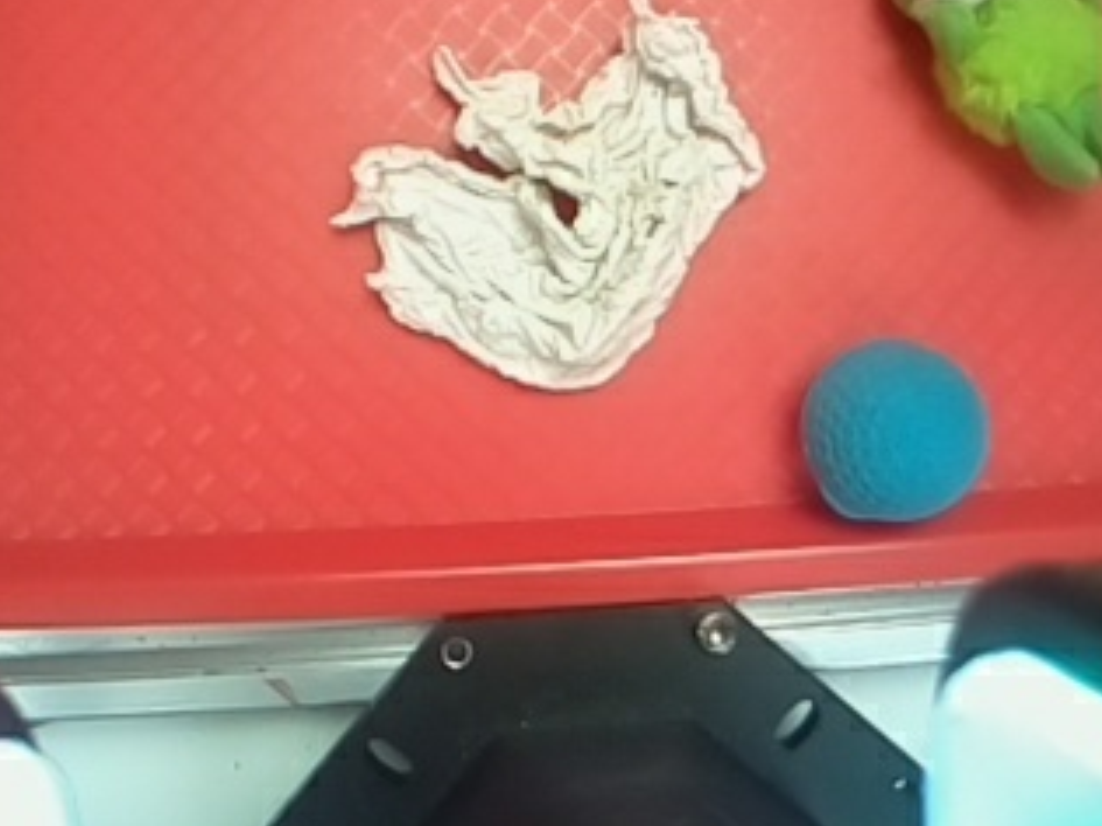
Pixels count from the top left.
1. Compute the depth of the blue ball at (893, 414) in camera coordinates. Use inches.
10.0
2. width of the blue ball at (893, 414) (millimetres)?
41
